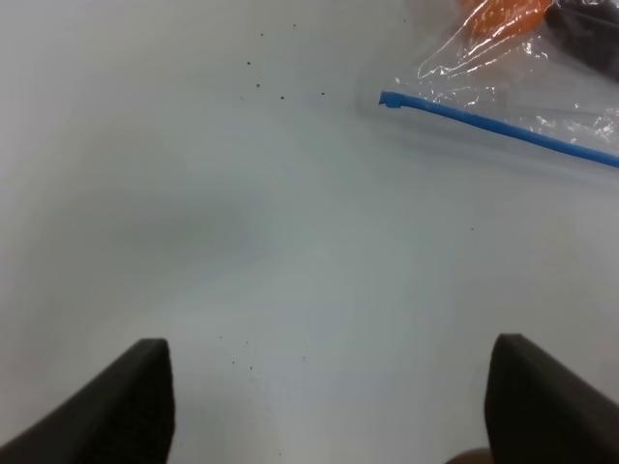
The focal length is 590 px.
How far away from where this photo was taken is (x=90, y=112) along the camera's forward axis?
1.497 ft

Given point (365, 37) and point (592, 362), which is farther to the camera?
point (365, 37)

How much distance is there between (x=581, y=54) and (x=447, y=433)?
1.204 feet

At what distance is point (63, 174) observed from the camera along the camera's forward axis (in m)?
0.42

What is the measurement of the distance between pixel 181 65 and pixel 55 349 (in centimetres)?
25.3

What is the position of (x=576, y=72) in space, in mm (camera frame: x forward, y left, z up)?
(508, -230, 134)

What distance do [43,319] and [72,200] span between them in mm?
91

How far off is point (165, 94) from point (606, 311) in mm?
354

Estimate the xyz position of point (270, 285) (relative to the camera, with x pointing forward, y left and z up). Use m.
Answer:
(0.376, 0.024, -0.037)

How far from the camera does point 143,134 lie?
447 millimetres

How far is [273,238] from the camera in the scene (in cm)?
39.8

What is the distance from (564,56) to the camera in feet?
1.71

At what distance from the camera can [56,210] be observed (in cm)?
40.7

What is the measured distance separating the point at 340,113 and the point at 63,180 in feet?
0.70

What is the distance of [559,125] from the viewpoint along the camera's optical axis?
0.47m

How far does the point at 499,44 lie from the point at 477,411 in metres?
0.33

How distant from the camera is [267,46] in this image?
0.51m

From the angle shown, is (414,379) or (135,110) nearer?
(414,379)

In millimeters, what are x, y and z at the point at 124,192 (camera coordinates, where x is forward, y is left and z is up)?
(417, 130, 25)

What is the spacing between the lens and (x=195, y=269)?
382mm
